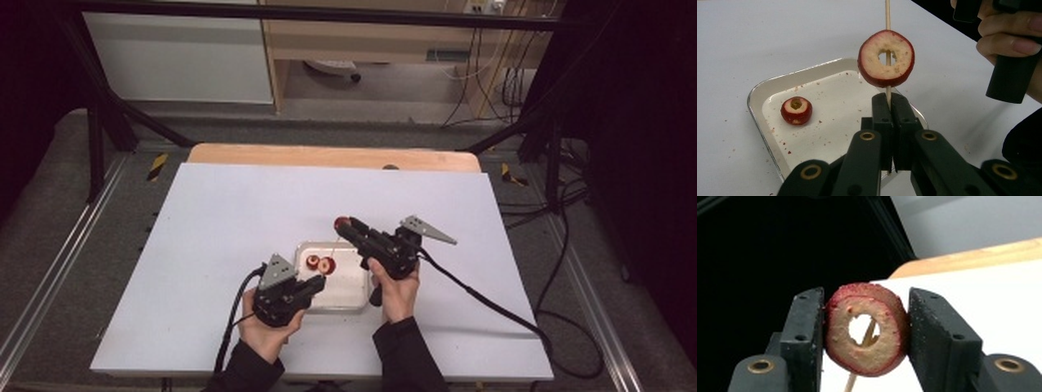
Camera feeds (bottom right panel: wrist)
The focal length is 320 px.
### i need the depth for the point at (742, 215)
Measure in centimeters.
It's 125.5 centimeters away.

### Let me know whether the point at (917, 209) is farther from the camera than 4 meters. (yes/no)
no

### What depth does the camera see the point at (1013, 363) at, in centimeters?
The camera is 7.4 centimeters from the point at (1013, 363).

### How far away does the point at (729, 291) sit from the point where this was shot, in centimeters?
Close to 121.0 centimeters.

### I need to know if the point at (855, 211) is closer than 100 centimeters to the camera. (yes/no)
no

